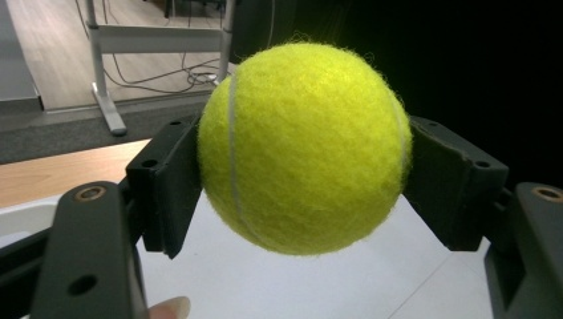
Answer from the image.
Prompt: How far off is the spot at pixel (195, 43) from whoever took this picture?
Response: 182 cm

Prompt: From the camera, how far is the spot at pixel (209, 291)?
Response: 27 cm

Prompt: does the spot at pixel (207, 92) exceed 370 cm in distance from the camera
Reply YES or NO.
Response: NO

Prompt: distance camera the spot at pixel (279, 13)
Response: 182 cm

